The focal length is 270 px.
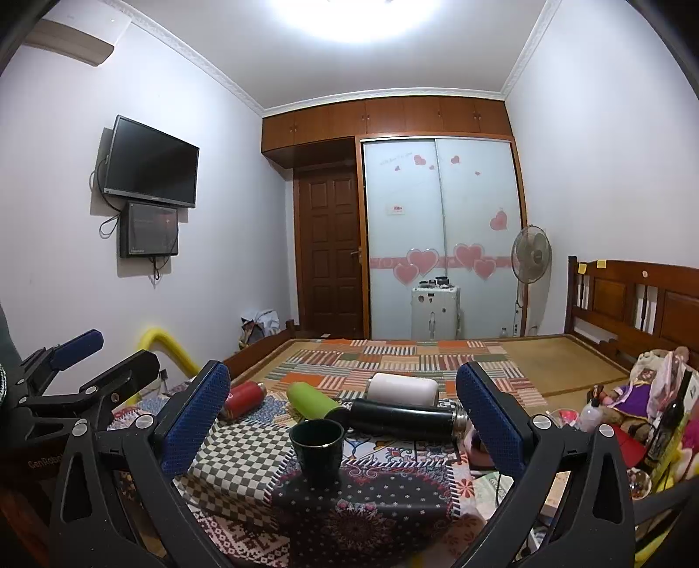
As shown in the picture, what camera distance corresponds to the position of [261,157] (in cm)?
250.8

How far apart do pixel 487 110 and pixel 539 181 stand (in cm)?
95.2

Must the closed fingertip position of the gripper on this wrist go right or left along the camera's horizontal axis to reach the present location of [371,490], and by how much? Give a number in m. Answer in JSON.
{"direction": "right", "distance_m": 0.041}

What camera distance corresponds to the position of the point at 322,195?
3.07 meters

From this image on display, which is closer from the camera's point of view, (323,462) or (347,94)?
(323,462)

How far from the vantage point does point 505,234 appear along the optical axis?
6.792ft

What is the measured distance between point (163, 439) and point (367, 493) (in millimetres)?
337

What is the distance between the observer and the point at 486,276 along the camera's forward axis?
7.063ft

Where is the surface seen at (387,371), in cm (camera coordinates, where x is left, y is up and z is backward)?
(-20.5, -36.6, -116.8)

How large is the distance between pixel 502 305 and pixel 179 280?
101.09 inches

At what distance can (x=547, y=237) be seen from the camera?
5.375ft

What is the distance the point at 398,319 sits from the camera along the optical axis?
2.40 metres

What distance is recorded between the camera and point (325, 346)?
1.56m

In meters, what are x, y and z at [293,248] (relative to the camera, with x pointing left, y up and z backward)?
(0.574, 0.492, -3.192)

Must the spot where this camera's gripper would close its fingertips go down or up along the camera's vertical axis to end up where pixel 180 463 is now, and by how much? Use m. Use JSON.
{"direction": "down", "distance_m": 0.022}

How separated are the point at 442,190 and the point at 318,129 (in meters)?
1.33

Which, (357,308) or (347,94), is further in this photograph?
(357,308)

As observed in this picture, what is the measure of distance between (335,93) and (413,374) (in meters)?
2.59

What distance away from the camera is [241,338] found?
216.2 centimetres

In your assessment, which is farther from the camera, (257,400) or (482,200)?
(482,200)

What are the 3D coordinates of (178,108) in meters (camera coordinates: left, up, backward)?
(1.105, 1.224, -1.264)

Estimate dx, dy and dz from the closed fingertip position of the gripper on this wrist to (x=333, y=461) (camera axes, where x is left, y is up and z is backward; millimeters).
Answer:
(12, -187, -172)

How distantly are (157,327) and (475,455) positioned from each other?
1.60 metres

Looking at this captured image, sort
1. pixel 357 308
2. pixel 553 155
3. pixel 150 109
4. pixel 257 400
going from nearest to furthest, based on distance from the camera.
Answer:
pixel 257 400 → pixel 150 109 → pixel 553 155 → pixel 357 308

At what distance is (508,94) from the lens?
1.70 meters

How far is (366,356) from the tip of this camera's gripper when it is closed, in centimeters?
128.3

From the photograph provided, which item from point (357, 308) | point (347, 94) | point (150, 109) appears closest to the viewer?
point (150, 109)
